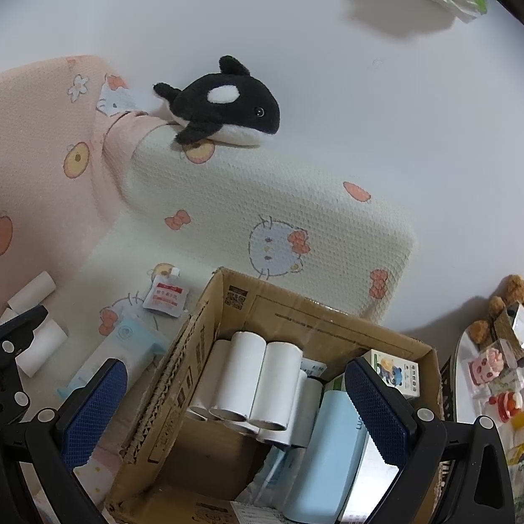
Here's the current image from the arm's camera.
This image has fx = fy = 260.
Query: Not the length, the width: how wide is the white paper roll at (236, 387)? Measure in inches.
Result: about 1.6 inches
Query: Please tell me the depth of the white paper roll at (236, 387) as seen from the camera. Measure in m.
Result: about 0.250 metres
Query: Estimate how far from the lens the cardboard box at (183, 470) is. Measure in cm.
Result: about 26.3 centimetres
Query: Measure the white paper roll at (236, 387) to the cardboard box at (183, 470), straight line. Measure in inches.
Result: about 6.0 inches
